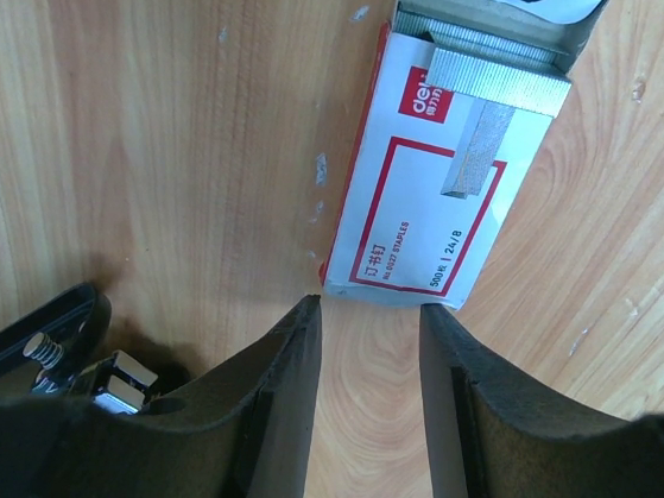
How far is the spot at column 291, row 11 from where the picture was taken? I need it in centimetres.
10.6 centimetres

Let me know the depth of the spot at column 428, row 188. I need it in centimetres.
11.6 centimetres

How big is the depth gap between the spot at column 312, row 460 and the spot at column 529, row 152? I need it in centimetres.
10.1 centimetres

Which is further off, the spot at column 308, row 121 or the spot at column 538, row 301?
the spot at column 538, row 301

